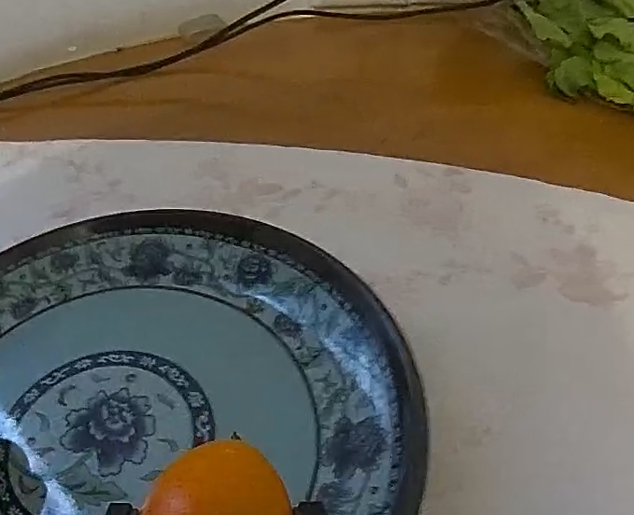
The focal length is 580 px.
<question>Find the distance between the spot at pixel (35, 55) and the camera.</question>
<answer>42.7 cm</answer>
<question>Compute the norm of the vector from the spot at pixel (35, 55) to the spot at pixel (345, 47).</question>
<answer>25.3 cm</answer>
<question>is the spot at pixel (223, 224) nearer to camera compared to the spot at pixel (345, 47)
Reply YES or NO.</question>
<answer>YES</answer>
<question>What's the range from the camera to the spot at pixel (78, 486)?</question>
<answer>13.5 cm</answer>
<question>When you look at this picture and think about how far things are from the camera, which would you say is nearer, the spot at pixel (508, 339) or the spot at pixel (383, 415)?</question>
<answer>the spot at pixel (383, 415)</answer>
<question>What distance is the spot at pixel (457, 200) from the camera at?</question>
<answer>24.3 cm</answer>
